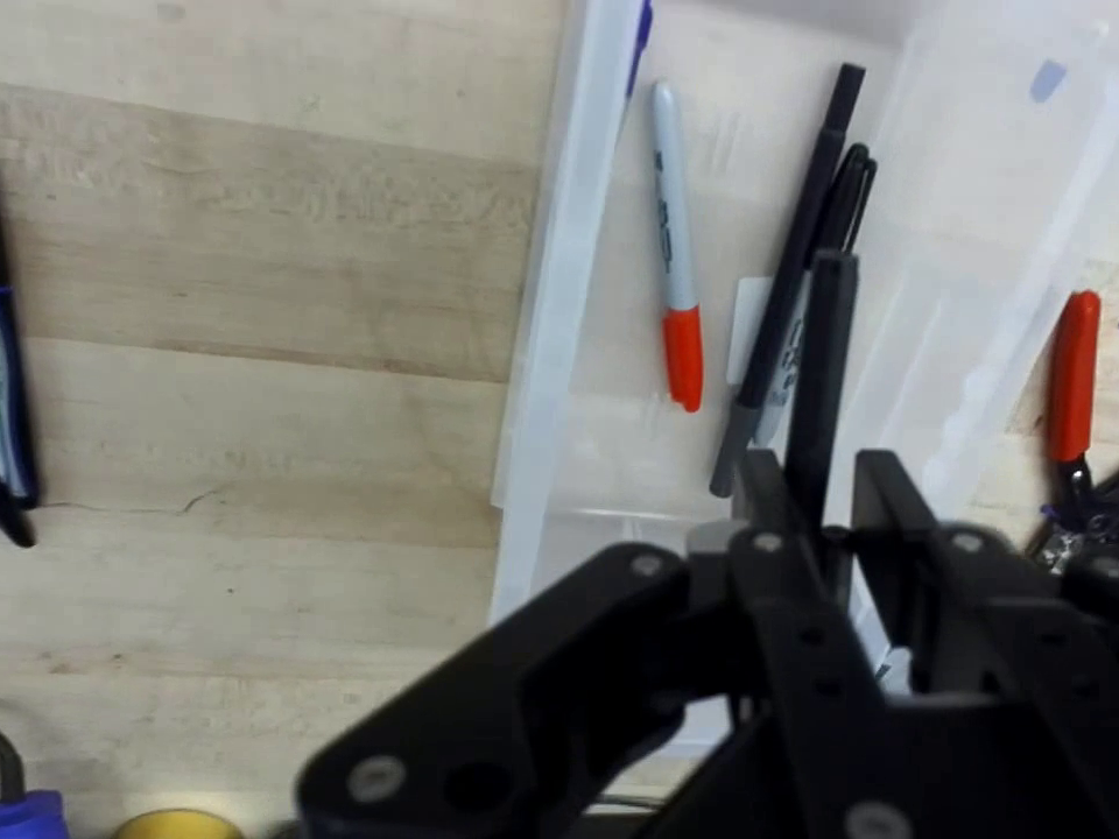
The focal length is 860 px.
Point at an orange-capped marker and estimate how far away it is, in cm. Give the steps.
Location: (673, 220)
Endpoints: (662, 82), (688, 411)
Apparent size = √((688 − 662)² + (411 − 82)²) = 330 px
True size ≈ 13.2 cm
Distance from the camera = focal length × true size ÷ apparent size = 860 × 13.2 ÷ 330 = 34.4 cm
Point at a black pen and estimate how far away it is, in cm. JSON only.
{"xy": [827, 360], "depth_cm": 15.7}
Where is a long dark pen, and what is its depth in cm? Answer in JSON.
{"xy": [788, 281], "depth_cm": 34.6}
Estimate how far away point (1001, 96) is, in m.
0.330
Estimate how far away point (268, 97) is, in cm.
29.1
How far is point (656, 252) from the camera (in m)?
0.340
